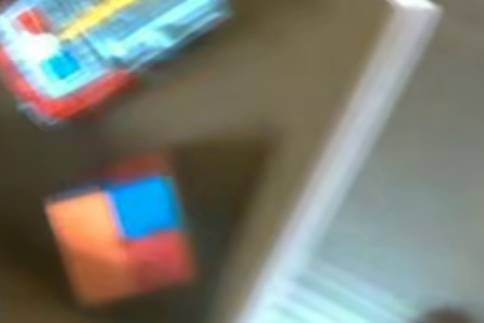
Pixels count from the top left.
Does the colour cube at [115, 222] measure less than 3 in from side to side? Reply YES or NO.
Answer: YES
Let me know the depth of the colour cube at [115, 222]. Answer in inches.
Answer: ~10.2 in
